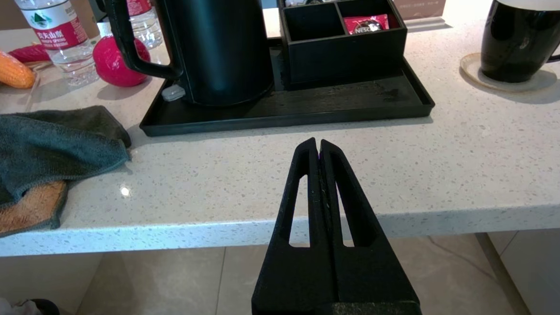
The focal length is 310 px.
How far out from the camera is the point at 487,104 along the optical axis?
15.02 inches

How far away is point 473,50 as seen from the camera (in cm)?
48.2

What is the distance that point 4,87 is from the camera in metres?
0.516

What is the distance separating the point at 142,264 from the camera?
1.207 meters

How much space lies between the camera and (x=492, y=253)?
1.067m

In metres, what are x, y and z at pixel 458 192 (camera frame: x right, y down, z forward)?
(0.174, 0.034, 0.294)

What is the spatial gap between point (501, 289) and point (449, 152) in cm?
96.3

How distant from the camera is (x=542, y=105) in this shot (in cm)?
36.7

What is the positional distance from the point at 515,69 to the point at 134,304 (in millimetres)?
1256

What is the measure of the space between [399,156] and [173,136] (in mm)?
265

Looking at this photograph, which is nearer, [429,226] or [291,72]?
[429,226]

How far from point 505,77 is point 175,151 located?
435mm

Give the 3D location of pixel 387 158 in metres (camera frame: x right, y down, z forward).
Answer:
(0.118, 0.001, 0.336)

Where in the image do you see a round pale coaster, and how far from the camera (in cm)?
(505, 86), 40.3 cm

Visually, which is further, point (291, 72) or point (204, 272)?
point (204, 272)

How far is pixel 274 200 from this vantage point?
0.979ft

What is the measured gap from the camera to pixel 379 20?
1.517 feet
